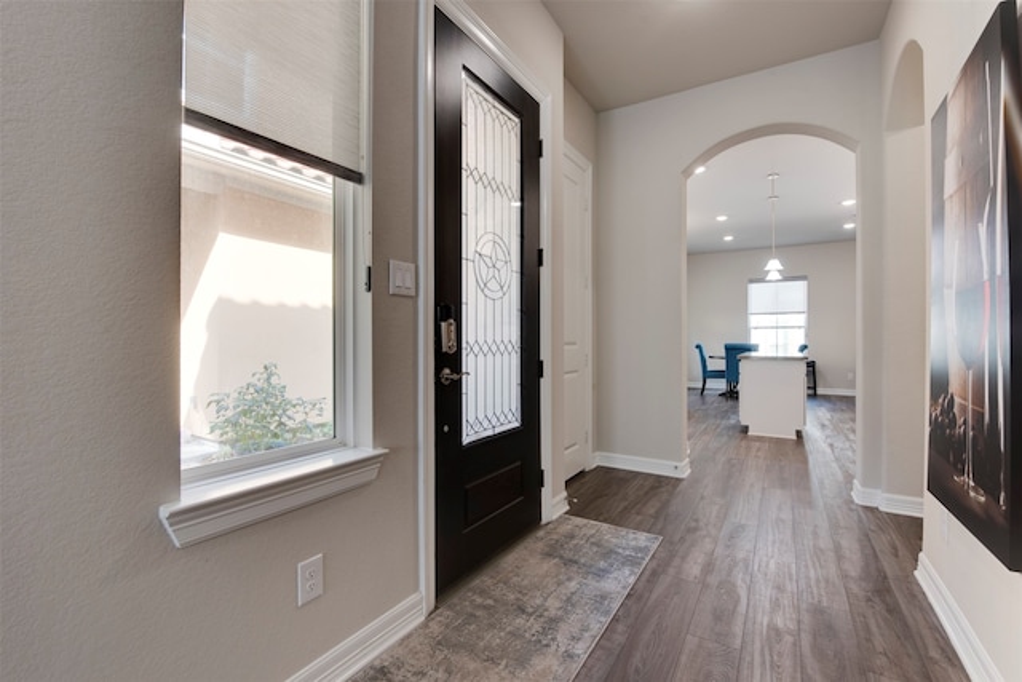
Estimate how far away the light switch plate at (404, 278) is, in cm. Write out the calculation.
Opposite edges: (402, 261), (402, 296)
True span ≈ 12.8 cm
Span in pixels = 296 − 261 = 35 px
Focal length ≈ 460 px
Distance from the camera = focal length × true span / span in pixels = 460 × 12.8 / 35 = 168.2 cm
